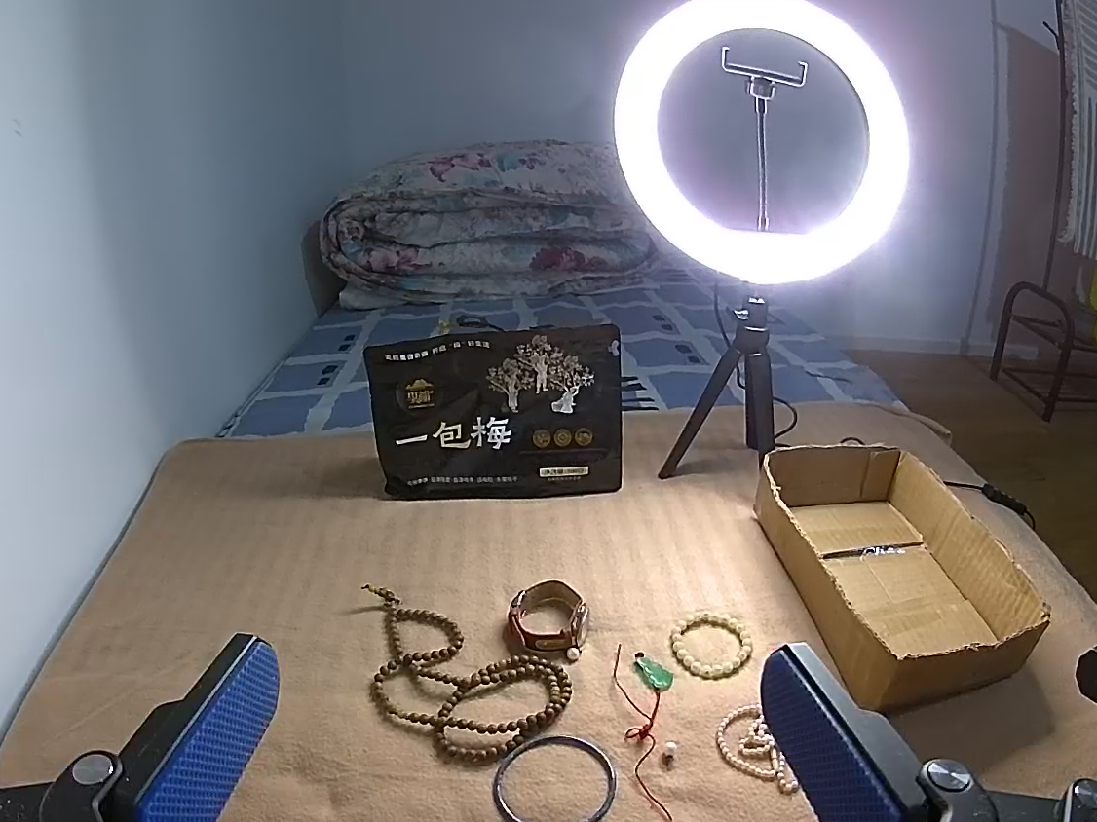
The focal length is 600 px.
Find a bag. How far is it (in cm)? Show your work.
Pixel: (475, 412)
Endpoints: (372, 416), (619, 408)
Size in the image = sqrt((619 - 372)^2 + (416 - 408)^2) = 247 px
Physical size: about 23.4 cm
Depth = focal length * physical size / size in the image = 600 * 23.4 / 247 = 56.8 cm
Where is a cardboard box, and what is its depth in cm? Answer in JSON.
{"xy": [920, 606], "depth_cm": 40.5}
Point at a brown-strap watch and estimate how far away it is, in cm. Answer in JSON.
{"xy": [568, 641], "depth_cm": 41.0}
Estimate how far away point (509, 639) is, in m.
0.430
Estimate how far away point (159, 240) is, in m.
0.615
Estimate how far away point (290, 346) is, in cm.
108.9
